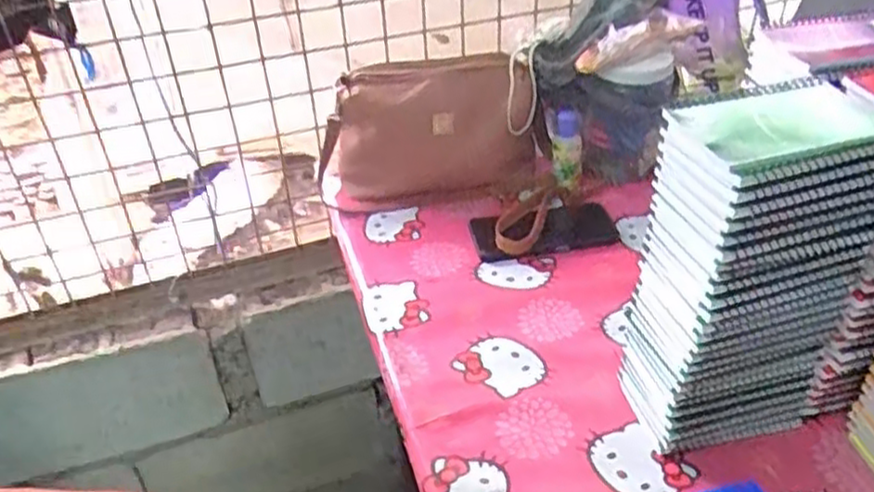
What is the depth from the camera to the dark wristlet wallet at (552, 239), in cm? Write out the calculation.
Edges: (473, 241), (612, 220)
Actual size across the view ≈ 16.9 cm
Size in pixels = √((612 − 473)² + (241 − 220)²) = 141 px
Focal length ≈ 740 px
Distance from the camera = focal length × actual size ÷ size in pixels = 740 × 16.9 ÷ 141 = 88.7 cm
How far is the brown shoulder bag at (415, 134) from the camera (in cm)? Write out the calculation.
Edges: (321, 147), (534, 121)
Actual size across the view ≈ 27.3 cm
Size in pixels = √((534 − 321)² + (147 − 121)²) = 215 px
Distance from the camera = focal length × actual size ÷ size in pixels = 740 × 27.3 ÷ 215 = 94.0 cm
